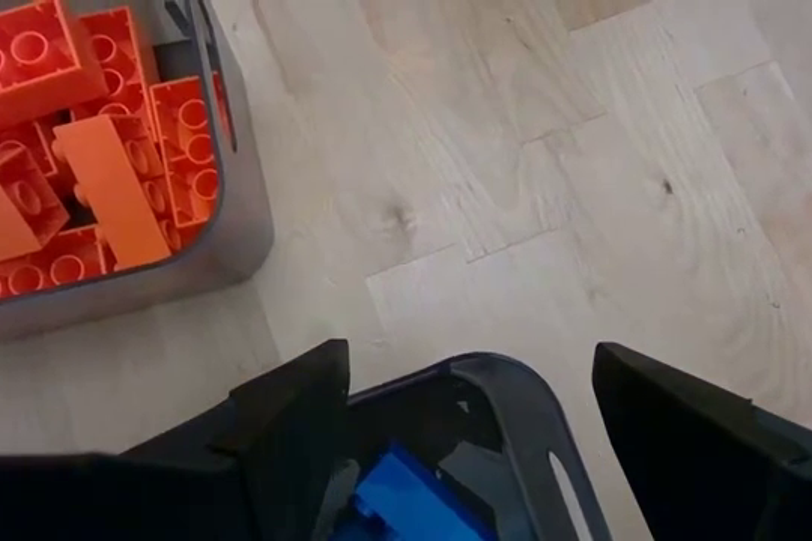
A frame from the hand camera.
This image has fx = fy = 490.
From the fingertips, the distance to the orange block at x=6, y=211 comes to 6.9 inches.
